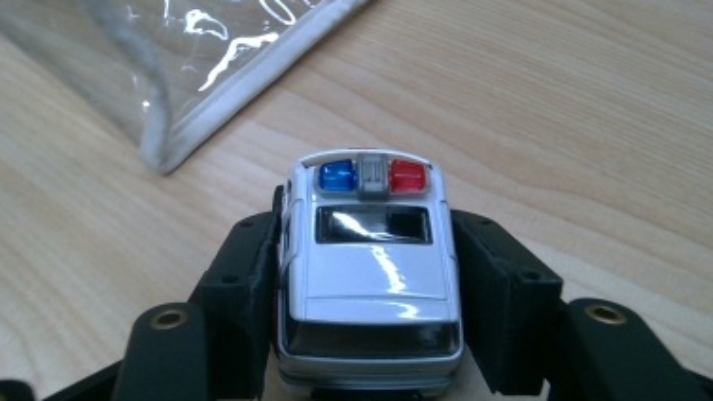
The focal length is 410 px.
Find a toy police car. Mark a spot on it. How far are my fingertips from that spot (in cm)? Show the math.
Where the fingertips would meet: pixel (360, 237), depth ≈ 11.2 cm
Toy police car: pixel (369, 322), depth ≈ 7.0 cm
Ahead = object depth - fingertip depth = 7.0 - 11.2 = -4.2 cm
Right of the fingertips ≈ -0.2 cm
Down from the fingertips ≈ 1.2 cm
Total distance = √(ahead² + right² + down²) = √((-4.2)² + (-0.2)² + 1.2²) = 4.4 cm
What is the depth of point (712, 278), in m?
0.113
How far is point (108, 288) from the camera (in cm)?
11.1
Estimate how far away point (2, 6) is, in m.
0.175
